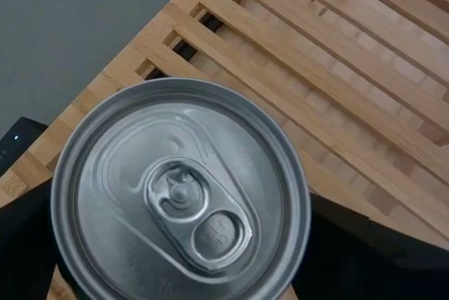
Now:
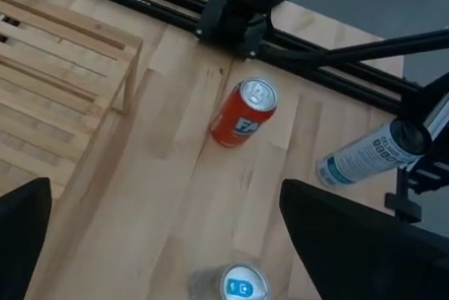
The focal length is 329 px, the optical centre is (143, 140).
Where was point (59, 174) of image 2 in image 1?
out of view
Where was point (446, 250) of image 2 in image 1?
on the gripper
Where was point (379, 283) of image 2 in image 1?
on the gripper
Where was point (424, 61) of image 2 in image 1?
out of view
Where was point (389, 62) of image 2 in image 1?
out of view
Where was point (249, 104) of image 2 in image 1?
out of view
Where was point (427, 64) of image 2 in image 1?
out of view
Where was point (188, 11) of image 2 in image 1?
out of view
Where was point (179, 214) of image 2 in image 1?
out of view
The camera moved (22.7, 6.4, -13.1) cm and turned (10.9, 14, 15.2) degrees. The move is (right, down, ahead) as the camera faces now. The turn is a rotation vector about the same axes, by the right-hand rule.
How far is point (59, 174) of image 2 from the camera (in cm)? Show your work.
Match in image 1: out of view, so can't triangulate
Depth ~ 32.1 cm
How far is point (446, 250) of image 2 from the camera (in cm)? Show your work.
Match in image 1: it moves with the camera, so can't triangulate
Depth ~ 6.2 cm
